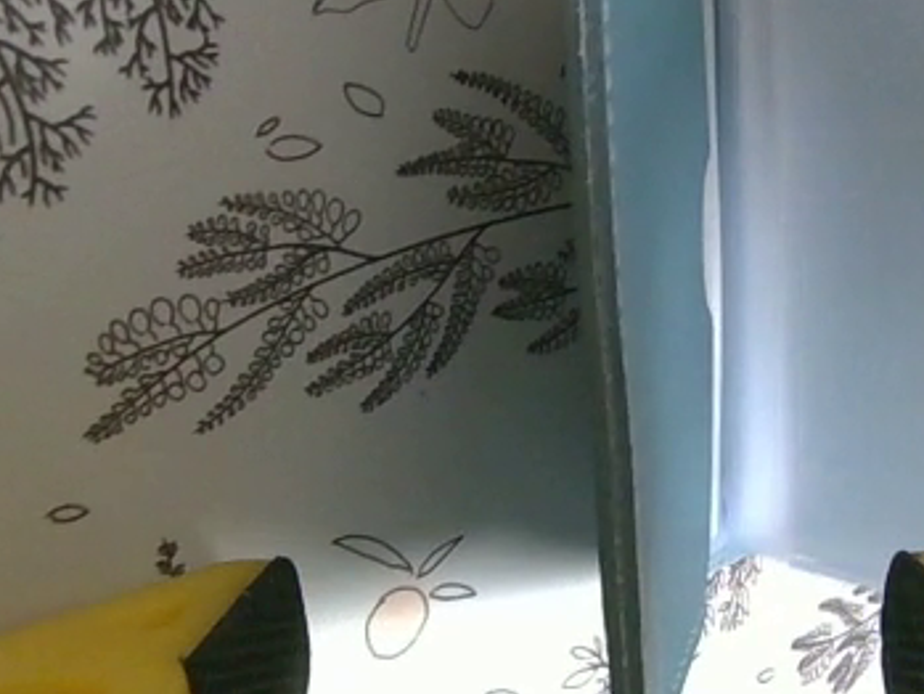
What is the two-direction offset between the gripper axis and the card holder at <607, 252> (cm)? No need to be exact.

right by 0 and up by 3

